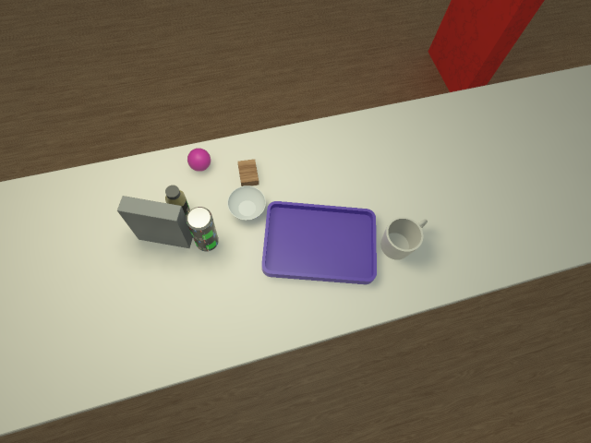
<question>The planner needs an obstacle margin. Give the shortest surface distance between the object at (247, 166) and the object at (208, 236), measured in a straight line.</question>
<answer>13.5 cm.</answer>
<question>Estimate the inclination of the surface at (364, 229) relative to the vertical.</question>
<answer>90°.</answer>
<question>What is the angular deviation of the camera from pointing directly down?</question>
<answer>24°.</answer>
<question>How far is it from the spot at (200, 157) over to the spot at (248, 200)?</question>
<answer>15.4 cm.</answer>
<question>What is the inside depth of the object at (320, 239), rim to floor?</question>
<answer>1.9 cm.</answer>
